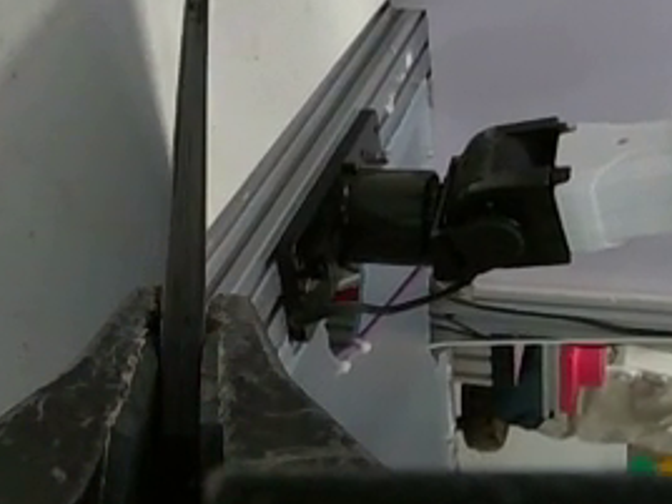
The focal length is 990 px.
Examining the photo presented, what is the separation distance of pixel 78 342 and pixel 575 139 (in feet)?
1.095

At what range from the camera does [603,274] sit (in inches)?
37.27

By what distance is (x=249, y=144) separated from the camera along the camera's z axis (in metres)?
0.505

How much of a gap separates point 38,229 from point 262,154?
0.210 m

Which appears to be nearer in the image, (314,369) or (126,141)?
(126,141)

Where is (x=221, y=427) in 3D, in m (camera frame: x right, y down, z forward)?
(-0.011, 0.016, 0.092)

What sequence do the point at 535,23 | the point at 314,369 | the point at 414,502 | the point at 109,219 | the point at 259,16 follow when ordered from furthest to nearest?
the point at 535,23, the point at 314,369, the point at 259,16, the point at 109,219, the point at 414,502

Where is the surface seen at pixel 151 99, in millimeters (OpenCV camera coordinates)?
(-76, -64, 401)

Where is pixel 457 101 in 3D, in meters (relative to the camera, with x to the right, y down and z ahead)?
(0.108, -0.137, 0.901)

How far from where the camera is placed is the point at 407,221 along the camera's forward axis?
614mm

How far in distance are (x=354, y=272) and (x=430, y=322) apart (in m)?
0.335

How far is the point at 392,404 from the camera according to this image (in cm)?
83.0

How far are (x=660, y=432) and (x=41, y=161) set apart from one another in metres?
1.733

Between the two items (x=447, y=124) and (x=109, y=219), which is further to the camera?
(x=447, y=124)

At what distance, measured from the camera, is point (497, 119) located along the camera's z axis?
90.0 cm

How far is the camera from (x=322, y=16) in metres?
0.612

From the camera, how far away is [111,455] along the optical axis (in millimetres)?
84

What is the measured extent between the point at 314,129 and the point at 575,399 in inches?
55.14

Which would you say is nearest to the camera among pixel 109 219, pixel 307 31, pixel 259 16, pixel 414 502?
pixel 414 502

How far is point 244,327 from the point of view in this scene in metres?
0.125

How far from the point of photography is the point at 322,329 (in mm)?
636

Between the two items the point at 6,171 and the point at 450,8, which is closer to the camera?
the point at 6,171

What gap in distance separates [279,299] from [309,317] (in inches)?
1.34
